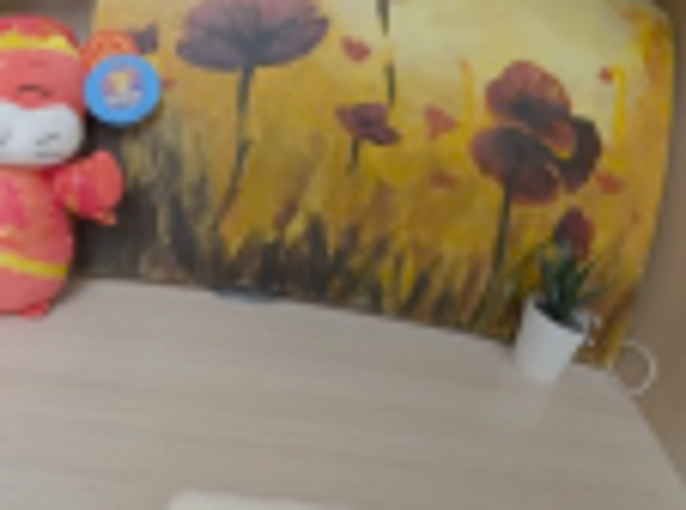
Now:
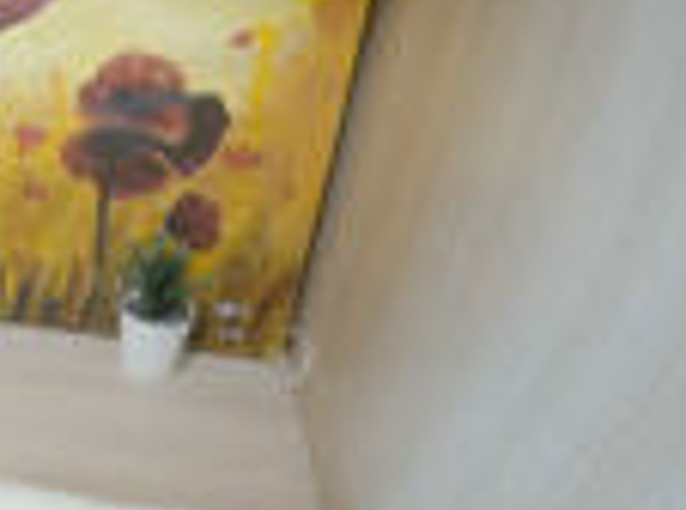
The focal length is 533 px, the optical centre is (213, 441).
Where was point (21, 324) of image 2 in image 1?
[408, 318]
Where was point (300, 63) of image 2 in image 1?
[642, 108]
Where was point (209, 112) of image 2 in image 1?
[588, 136]
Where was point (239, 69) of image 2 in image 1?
[606, 102]
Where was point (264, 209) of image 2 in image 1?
[621, 231]
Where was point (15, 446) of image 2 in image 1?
[493, 451]
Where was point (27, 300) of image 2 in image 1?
[422, 293]
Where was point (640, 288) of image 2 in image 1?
out of view
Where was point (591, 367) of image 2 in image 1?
out of view
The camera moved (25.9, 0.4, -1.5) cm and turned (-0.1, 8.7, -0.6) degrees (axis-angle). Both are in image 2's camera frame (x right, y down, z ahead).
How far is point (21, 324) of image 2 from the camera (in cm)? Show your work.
In image 1: (408, 318)
Lens distortion: too large to triangulate
Depth by eye: about 43.0 cm
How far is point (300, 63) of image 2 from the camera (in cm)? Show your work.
In image 1: (642, 108)
Lens distortion: too large to triangulate
Depth by eye: about 32.2 cm
